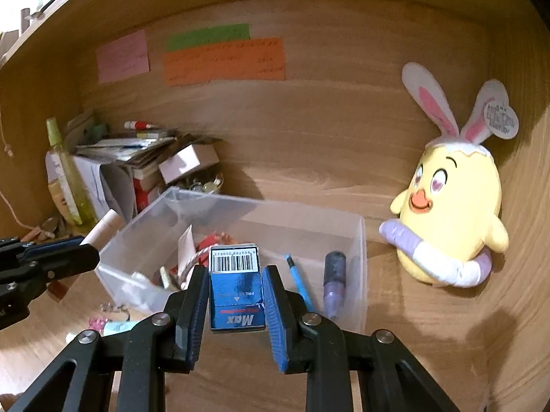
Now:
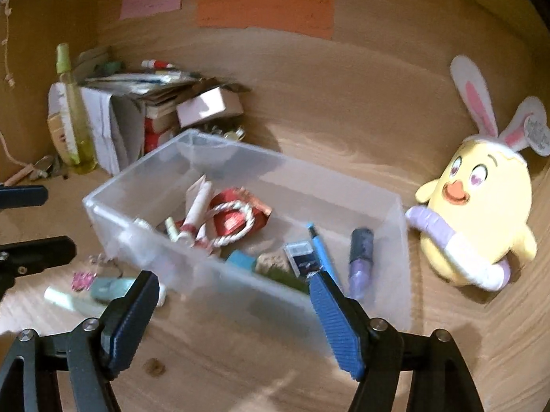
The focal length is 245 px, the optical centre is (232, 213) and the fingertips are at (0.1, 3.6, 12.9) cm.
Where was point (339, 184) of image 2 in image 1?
[306, 217]
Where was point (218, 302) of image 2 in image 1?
[208, 331]
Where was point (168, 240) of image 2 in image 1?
[162, 287]
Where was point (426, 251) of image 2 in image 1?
[402, 261]
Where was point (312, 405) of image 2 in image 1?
out of view
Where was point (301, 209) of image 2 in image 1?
[280, 243]
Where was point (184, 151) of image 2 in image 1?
[171, 205]
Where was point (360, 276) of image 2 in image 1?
[332, 296]
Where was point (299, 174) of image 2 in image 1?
[274, 212]
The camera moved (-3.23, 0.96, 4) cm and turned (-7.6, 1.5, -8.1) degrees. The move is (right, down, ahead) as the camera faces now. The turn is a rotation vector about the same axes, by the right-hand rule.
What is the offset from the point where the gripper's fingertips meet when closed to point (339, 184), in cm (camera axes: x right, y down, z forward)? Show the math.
Match in image 1: (306, 217)
Lens distortion: too large to triangulate
Estimated depth ≈ 23.8 cm
Right of the camera ≈ 11.2 cm
Down from the camera ≈ -3.0 cm
Offset = (right, down, depth) − fingertips = (11.2, -3.0, 23.8) − (0.1, 3.6, 12.9) = (11.1, -6.6, 10.9) cm
Between the fingers? no
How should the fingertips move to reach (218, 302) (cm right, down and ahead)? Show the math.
Match in image 1: (208, 331)
Lens distortion: too large to triangulate
Estimated depth ≈ 18.0 cm
Right of the camera ≈ -1.1 cm
Down from the camera ≈ 6.9 cm
Offset = (right, down, depth) − fingertips = (-1.1, 6.9, 18.0) − (0.1, 3.6, 12.9) = (-1.2, 3.3, 5.1) cm
Between the fingers? no
